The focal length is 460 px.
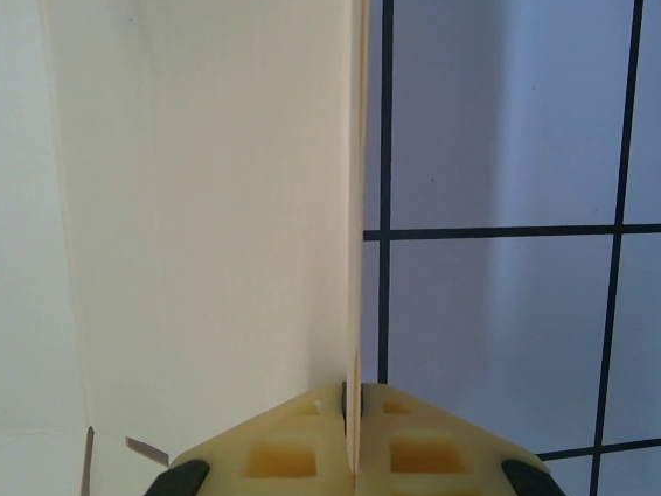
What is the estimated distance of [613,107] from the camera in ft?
0.583

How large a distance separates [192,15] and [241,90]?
1.07 inches

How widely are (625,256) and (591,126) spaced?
0.057 metres

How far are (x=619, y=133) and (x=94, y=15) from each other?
195mm

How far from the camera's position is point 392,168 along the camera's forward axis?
0.168 meters

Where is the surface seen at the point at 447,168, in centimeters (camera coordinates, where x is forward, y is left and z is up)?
(17.1, -4.4, 3.0)

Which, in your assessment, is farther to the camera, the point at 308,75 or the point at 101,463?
the point at 101,463

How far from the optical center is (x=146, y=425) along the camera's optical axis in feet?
0.548

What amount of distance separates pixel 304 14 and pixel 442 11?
0.053m

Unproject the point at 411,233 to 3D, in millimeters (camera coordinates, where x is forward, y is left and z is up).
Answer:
(173, -31, 5)

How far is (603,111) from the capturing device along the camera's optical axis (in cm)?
17.7

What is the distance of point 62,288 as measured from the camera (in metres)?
0.160

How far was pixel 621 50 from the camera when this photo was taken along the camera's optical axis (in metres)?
0.174

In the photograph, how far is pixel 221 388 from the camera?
0.161 meters

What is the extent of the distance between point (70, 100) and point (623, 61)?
201mm

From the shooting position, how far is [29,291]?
158 millimetres

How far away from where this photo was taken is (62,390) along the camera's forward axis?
0.166 metres

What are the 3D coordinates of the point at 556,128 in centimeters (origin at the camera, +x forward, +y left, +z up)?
(17.5, -8.8, 4.6)

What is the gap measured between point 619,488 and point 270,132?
221 millimetres

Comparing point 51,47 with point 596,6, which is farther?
point 596,6

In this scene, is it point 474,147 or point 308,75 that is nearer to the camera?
point 308,75
